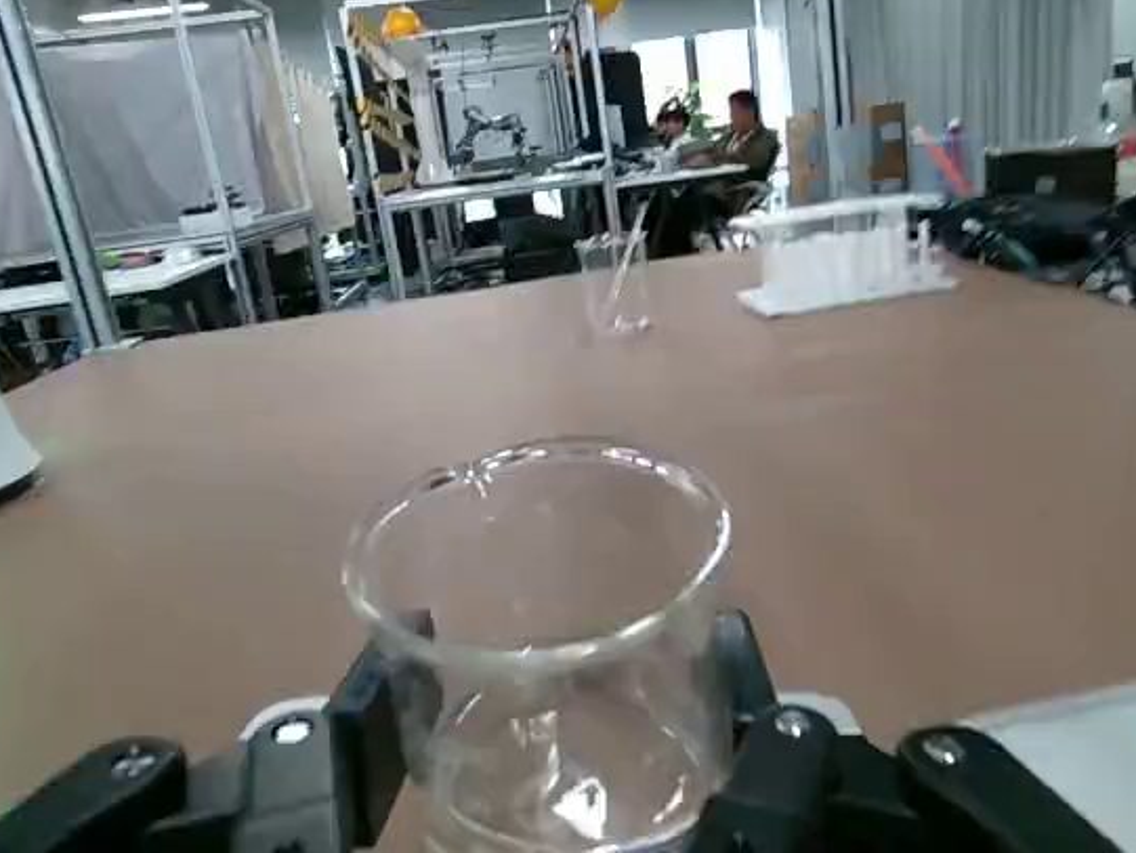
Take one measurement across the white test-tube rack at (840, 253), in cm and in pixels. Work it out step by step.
Physical size ≈ 18.2 cm
Edge pixels: (762, 266), (930, 239)
Size in the image = sqrt((930 - 762)^2 + (266 - 239)^2) = 170 px
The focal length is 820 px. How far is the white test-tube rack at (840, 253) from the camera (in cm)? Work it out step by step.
Depth = focal length * physical size / size in the image = 820 * 18.2 / 170 = 87.8 cm
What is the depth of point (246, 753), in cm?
10.3
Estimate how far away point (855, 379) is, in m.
0.623
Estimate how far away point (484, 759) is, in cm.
12.0
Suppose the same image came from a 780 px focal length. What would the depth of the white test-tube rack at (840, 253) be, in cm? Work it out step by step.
Depth = focal length * physical size / size in the image = 780 * 18.2 / 170 = 83.5 cm
